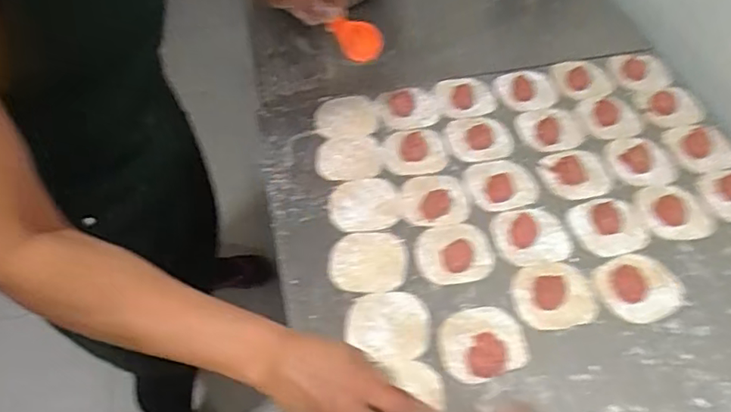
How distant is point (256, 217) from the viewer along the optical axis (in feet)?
5.495

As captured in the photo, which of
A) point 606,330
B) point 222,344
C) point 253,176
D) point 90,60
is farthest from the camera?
point 253,176

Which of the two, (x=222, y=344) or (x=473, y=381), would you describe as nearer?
(x=222, y=344)

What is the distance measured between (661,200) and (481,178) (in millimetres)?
212

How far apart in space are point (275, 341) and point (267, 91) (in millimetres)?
469

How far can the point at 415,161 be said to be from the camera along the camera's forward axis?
0.729 meters

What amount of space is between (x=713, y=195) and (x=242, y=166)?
4.128 ft

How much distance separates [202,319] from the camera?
0.468m

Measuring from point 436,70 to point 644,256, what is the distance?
453 mm

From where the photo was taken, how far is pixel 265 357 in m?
0.471

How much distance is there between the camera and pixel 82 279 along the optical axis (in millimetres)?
433

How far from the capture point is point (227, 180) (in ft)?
5.500

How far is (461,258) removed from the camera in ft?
2.098

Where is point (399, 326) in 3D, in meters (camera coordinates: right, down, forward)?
(0.035, 0.123, 0.592)

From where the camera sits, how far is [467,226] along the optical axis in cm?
67.4

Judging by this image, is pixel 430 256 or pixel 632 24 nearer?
pixel 430 256

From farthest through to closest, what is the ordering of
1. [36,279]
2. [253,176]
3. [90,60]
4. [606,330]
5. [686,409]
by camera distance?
[253,176]
[90,60]
[606,330]
[686,409]
[36,279]

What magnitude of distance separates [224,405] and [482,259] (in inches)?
34.88

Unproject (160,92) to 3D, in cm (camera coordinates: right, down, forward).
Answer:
(-27.2, -15.0, 77.1)

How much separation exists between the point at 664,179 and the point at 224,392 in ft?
3.305

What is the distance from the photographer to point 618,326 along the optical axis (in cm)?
59.3

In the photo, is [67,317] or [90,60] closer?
[67,317]

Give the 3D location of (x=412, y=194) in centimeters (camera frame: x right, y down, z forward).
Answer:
(5.7, -1.4, 70.2)
